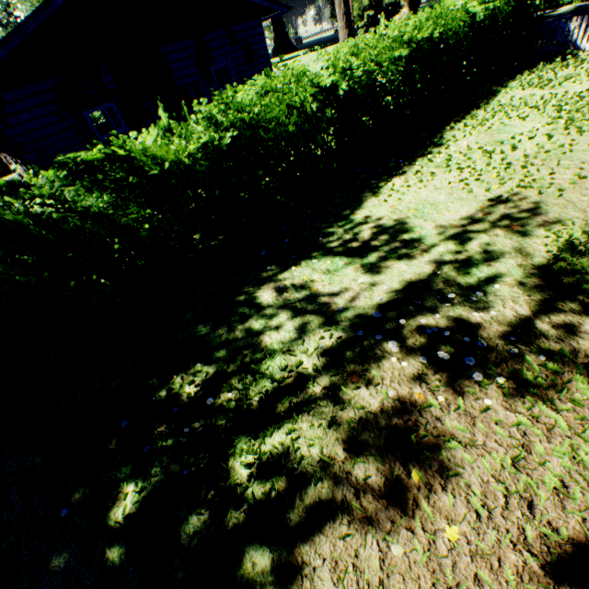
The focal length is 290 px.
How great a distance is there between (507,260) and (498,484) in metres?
2.90

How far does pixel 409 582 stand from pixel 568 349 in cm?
263

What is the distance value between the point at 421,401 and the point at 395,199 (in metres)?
4.32

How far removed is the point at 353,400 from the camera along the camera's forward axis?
311cm

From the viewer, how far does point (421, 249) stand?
182 inches

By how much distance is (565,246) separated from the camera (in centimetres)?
396

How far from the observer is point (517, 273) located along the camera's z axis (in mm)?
3828

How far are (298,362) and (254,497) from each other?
4.63 feet

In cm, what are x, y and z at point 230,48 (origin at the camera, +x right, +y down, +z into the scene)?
(-251, -968, 1158)

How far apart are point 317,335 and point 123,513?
2699mm

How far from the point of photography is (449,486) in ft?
7.93

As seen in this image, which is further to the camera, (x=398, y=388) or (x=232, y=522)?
(x=398, y=388)

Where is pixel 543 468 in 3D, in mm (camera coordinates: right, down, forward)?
(1980, 1387, 2342)

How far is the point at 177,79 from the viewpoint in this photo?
10664mm

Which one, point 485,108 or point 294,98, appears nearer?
point 294,98

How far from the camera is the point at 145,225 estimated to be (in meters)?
5.82

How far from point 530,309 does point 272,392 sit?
3.12 metres

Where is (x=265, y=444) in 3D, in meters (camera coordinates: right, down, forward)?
(-0.29, 1.52, 2.97)

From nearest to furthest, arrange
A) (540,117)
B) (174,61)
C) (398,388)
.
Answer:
(398,388)
(540,117)
(174,61)

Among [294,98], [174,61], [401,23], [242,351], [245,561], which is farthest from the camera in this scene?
[174,61]

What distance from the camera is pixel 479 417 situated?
2711 millimetres

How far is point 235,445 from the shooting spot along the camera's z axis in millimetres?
3049

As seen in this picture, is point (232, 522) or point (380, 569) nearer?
point (380, 569)
